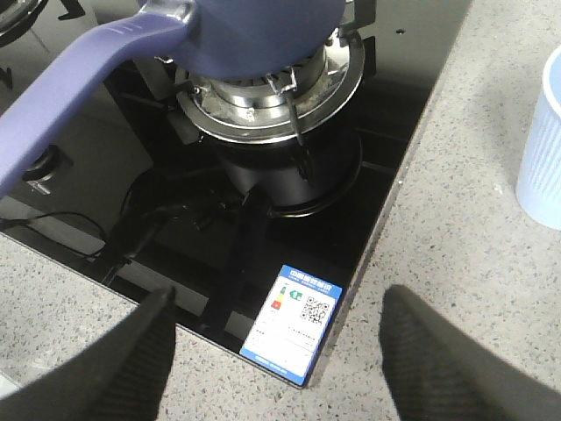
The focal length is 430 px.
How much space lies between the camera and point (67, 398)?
0.217ft

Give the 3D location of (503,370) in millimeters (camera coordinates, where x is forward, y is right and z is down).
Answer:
(76, 38, 30)

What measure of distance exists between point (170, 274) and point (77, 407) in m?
0.264

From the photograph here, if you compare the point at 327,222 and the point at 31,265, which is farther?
the point at 31,265

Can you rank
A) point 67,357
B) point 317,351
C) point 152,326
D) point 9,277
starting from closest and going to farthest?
point 152,326 < point 317,351 < point 67,357 < point 9,277

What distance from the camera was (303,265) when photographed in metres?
0.305

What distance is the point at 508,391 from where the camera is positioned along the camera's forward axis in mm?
69

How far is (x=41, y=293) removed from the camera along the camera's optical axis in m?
0.339

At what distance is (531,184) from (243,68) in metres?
0.215

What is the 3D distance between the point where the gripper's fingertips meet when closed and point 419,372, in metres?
0.039

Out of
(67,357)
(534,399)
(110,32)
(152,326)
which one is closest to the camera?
(534,399)

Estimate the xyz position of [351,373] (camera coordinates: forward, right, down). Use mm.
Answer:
(268, 42, 106)

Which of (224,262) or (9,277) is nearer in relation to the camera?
(224,262)

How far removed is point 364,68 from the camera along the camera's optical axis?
0.388m

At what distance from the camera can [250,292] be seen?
0.991 ft

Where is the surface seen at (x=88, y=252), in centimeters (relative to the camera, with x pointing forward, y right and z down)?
(34.2, -15.5, 4.0)

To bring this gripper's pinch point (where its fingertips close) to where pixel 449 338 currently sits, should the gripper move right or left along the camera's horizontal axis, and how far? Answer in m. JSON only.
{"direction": "right", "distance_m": 0.032}

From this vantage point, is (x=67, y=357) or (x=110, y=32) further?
(x=67, y=357)

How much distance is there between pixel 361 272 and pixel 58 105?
0.210 m

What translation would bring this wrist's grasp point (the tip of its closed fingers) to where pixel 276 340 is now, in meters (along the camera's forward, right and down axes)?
(0.162, -0.005, 0.059)

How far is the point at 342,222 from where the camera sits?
31.7 cm

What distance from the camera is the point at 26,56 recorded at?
51.1cm

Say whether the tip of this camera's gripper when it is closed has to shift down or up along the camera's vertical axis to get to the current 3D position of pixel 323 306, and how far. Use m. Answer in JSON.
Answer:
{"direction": "down", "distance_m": 0.038}

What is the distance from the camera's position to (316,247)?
1.017 ft

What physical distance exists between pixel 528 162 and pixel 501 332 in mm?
106

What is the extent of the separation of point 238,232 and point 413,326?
9.57 inches

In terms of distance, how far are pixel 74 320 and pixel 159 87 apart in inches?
8.86
